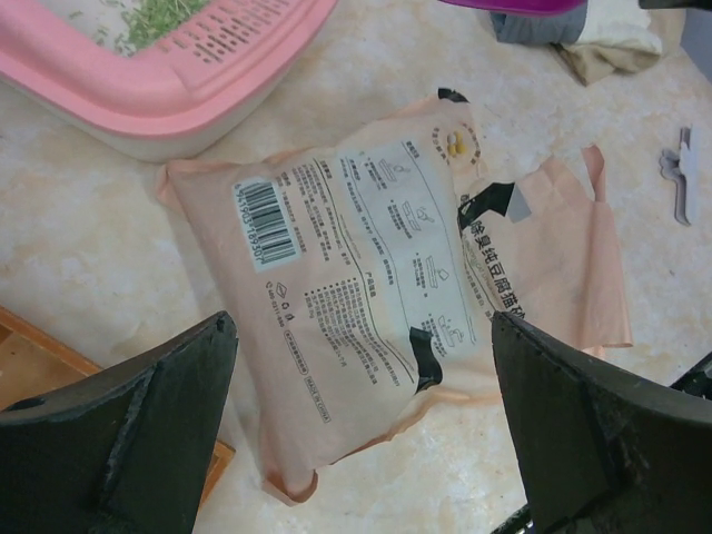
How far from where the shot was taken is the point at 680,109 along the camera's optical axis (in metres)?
0.561

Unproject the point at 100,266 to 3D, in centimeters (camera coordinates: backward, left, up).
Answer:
(-31.9, 19.3, 0.1)

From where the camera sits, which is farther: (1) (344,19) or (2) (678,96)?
(2) (678,96)

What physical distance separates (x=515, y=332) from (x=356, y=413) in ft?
0.569

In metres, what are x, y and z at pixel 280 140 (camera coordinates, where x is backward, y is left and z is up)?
(-0.394, 0.073, 0.115)

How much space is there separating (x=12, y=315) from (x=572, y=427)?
323 millimetres

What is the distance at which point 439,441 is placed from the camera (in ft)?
1.115

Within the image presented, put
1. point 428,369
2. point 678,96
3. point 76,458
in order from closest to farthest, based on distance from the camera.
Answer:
point 76,458 < point 428,369 < point 678,96

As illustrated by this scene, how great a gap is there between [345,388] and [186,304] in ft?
0.463

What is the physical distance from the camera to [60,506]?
0.220 feet

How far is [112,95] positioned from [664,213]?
1.799ft

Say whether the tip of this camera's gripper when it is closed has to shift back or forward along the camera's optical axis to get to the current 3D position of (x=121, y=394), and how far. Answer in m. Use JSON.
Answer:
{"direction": "back", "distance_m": 0.068}

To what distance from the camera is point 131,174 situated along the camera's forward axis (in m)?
0.349

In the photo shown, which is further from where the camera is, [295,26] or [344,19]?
[344,19]

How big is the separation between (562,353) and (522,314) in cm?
23.6

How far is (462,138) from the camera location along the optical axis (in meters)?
0.349

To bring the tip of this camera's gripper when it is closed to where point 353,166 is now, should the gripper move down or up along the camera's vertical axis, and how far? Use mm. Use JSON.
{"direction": "up", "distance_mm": 96}

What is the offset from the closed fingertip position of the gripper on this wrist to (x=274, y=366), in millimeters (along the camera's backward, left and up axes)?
(-127, 57, -44)

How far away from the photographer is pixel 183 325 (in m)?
0.321

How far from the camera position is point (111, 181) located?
0.342 metres

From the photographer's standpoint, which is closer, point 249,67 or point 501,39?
point 249,67

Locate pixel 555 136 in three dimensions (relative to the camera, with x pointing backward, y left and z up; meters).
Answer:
(-0.486, -0.218, 0.148)

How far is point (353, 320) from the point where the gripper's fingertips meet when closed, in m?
0.145

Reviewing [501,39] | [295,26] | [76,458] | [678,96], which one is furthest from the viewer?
[678,96]

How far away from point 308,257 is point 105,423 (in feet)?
0.720

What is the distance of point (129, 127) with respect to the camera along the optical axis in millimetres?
275

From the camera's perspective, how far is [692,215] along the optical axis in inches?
19.35
